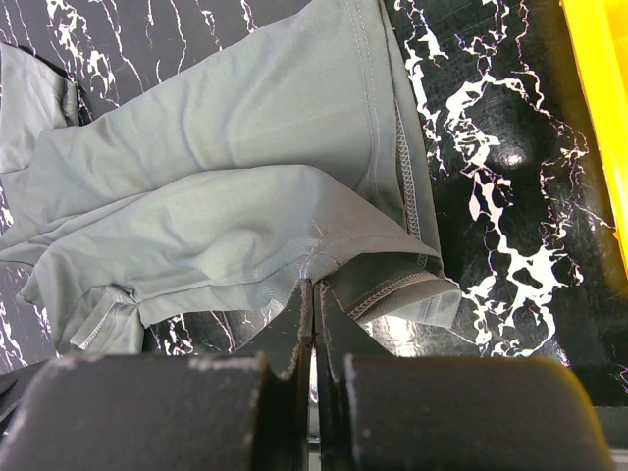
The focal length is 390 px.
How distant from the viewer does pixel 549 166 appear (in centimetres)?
22.1

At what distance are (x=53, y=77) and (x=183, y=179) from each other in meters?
0.235

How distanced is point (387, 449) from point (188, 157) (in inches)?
13.71

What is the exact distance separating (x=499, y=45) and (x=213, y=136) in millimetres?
221

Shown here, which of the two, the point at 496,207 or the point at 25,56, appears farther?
the point at 25,56

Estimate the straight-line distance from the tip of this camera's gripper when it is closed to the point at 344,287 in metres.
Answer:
0.055

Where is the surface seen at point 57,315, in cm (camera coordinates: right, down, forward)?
(-31.4, 9.1, 45.8)

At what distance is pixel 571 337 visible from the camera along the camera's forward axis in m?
0.235

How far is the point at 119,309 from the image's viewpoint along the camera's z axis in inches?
16.87

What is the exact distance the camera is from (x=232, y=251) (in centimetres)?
30.4

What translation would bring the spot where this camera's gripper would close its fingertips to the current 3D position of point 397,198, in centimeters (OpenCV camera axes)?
(5.5, -4.7, 10.8)

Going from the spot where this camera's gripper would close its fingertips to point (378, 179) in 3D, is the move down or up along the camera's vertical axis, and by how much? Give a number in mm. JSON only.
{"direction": "up", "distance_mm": 61}

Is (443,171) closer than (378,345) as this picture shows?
No

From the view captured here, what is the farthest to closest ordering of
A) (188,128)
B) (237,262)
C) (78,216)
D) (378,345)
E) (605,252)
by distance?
(78,216) > (188,128) > (237,262) > (605,252) > (378,345)

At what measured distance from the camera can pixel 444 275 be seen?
0.830 feet

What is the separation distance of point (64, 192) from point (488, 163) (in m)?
0.442

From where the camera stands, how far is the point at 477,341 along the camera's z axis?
263 millimetres

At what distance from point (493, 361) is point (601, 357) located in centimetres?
25.7

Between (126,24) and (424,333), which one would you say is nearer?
(424,333)

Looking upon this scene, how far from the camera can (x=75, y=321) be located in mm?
462

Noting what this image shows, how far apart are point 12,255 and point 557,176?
603mm

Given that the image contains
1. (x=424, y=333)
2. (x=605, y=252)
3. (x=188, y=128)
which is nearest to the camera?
(x=605, y=252)

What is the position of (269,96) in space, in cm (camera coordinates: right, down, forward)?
(-3.7, -10.9, 29.2)

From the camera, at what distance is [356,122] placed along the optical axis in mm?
264

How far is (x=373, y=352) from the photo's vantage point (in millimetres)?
80

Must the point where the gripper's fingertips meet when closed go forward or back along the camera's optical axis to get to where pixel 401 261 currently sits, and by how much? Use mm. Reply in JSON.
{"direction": "forward", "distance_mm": 83}

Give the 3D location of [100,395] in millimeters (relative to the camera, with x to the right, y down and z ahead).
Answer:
(-18, 13, 32)
